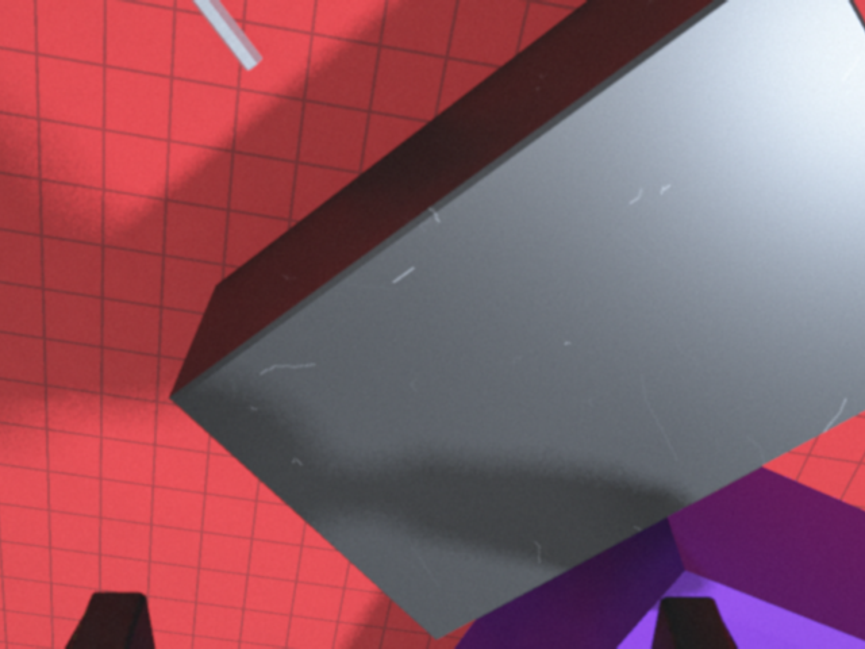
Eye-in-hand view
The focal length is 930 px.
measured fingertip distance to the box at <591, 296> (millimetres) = 58
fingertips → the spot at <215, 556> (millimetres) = 78
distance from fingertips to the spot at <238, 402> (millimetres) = 43
